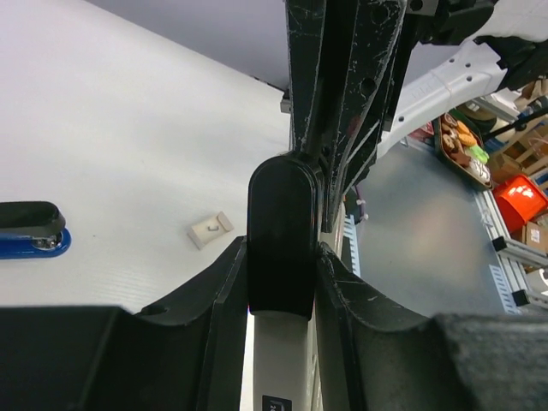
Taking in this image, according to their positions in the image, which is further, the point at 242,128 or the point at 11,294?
the point at 242,128

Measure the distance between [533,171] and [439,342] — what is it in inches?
148.40

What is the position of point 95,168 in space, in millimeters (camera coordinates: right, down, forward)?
(-229, -47, 415)

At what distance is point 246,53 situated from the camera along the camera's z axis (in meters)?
0.70

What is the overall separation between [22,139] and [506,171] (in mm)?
3303

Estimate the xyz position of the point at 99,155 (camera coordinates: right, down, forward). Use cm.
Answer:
(-23.0, -6.5, 42.7)

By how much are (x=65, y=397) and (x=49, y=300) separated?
0.36 m

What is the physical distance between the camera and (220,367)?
6.9cm

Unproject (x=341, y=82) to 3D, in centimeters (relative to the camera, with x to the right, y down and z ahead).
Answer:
(3.3, -6.5, 17.5)

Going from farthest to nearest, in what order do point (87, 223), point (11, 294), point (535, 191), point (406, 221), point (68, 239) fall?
point (535, 191), point (406, 221), point (87, 223), point (68, 239), point (11, 294)

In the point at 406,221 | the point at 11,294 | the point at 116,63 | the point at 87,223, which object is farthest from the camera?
the point at 406,221

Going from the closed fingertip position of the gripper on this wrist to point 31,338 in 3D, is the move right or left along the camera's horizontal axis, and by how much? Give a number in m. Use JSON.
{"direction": "left", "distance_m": 0.025}

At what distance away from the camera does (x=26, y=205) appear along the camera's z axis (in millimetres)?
302

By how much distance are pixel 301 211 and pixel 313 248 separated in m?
0.01

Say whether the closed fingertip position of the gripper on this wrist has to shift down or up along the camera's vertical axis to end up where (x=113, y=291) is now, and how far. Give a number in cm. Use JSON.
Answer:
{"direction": "down", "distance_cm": 7.1}

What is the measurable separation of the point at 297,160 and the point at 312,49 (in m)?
0.08

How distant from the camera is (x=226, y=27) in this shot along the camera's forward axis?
2.153ft

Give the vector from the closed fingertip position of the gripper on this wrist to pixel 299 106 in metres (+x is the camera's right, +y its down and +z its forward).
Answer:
(0.010, -0.074, 0.034)

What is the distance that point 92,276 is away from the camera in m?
0.35

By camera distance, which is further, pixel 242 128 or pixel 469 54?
pixel 242 128

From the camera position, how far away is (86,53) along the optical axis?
1.669ft

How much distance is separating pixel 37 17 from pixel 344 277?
63.7 cm

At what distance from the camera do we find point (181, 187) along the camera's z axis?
458mm

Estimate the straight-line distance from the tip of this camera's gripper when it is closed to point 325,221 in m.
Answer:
0.05

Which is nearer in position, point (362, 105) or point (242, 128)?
point (362, 105)

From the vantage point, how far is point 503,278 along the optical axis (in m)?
0.69

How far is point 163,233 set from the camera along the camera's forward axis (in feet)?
1.35
